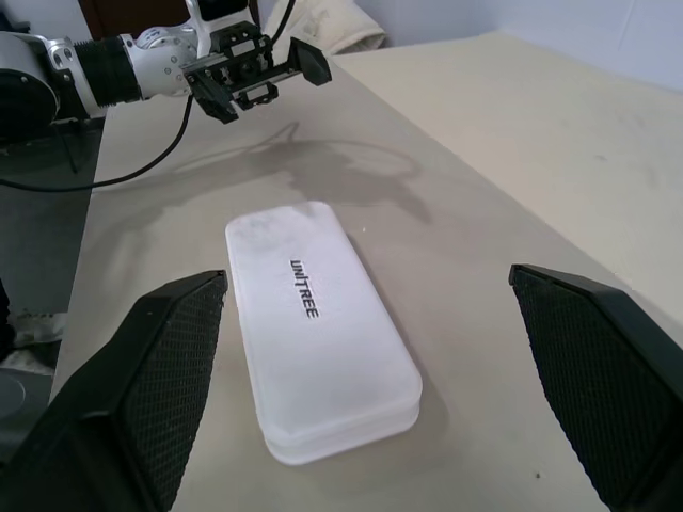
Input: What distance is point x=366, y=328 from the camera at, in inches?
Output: Looks like 9.6 inches.
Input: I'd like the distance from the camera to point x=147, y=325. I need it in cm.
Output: It's about 6.8 centimetres away.
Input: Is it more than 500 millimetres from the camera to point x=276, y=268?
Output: no
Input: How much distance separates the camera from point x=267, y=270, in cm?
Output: 29.2 centimetres or so.
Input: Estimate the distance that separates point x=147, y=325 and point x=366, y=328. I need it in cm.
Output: 18.4 centimetres or so.
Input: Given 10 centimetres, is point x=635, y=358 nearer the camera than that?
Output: yes
